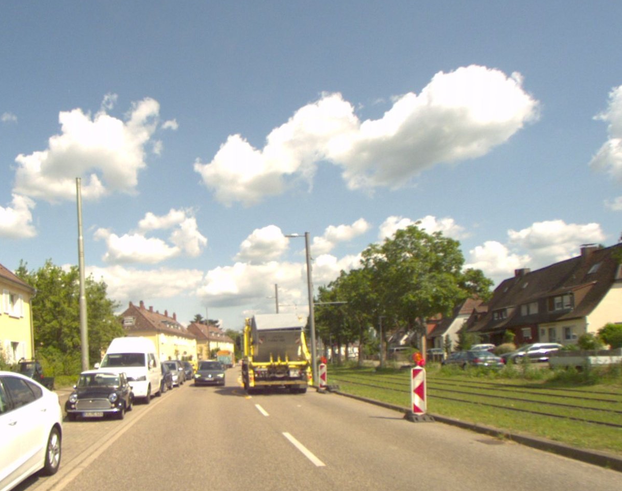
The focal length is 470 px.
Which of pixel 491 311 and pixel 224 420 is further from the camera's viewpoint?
pixel 491 311

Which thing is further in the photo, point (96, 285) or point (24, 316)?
point (96, 285)

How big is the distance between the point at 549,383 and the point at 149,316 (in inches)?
2302

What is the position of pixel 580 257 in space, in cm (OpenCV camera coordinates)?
(2385, 196, 5263)

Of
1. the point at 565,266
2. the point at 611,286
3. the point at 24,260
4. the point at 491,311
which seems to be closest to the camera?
the point at 24,260

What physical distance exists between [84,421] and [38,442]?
7.26 meters

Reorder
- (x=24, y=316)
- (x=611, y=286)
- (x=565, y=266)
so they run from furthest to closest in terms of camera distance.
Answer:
(x=565, y=266)
(x=611, y=286)
(x=24, y=316)

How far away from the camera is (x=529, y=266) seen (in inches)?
2401

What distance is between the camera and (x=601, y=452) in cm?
755

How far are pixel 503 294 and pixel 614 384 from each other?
44977 mm

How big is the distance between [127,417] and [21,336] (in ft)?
56.3

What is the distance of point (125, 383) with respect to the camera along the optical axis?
1228cm

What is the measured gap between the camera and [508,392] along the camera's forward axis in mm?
18570

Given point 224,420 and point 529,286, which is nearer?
point 224,420

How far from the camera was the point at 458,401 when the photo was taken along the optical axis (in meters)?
16.1

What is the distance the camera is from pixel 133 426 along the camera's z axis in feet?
34.6

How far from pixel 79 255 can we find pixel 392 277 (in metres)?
23.3

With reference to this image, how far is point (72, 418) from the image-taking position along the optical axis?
10195 millimetres

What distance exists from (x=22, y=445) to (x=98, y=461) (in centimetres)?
282

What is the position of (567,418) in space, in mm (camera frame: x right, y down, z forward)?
(5611, 4016, 11829)

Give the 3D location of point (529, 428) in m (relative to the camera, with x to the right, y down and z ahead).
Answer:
(4.15, 3.64, 10.00)

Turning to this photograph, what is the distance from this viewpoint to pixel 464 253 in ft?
123

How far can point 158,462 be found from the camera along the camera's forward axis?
6.66 m
